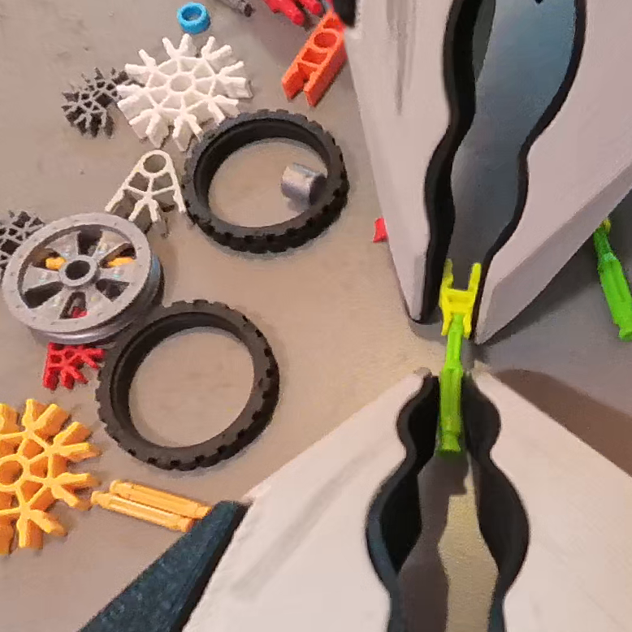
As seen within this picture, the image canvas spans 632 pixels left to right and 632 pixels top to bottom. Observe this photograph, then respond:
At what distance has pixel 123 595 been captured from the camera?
0.270 ft

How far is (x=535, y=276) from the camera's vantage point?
0.475 ft

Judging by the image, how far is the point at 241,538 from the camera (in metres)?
0.089

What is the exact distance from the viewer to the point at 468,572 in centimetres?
14.0
